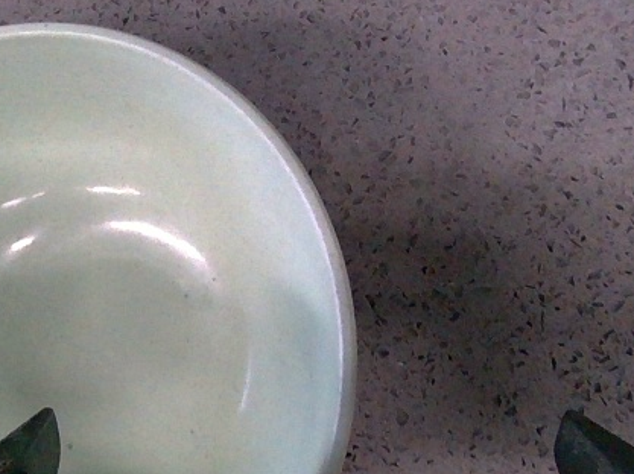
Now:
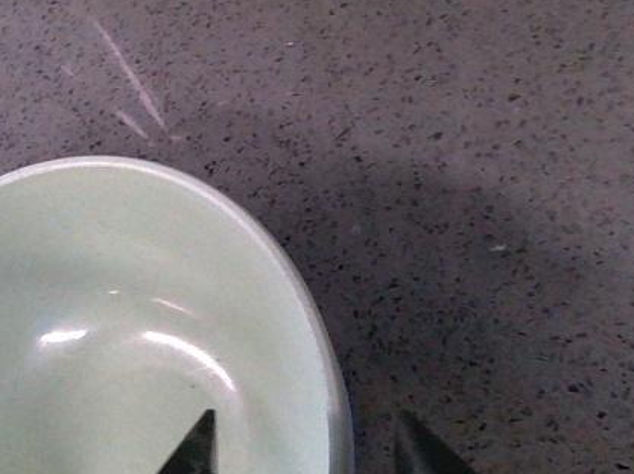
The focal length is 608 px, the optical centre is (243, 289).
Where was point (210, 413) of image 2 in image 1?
on the gripper
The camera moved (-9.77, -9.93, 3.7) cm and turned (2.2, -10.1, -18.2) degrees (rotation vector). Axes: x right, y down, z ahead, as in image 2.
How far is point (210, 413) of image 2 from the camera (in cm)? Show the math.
In image 1: it moves with the camera, so can't triangulate
Estimated depth ≈ 10.4 cm
